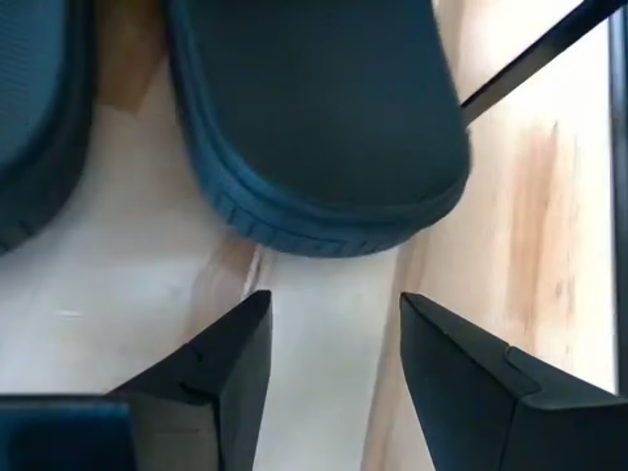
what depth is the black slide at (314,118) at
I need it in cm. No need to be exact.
It's roughly 10cm from the lens.
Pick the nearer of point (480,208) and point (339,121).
Point (339,121) sits closer.
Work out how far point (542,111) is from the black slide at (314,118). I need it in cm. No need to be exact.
I get 13cm.
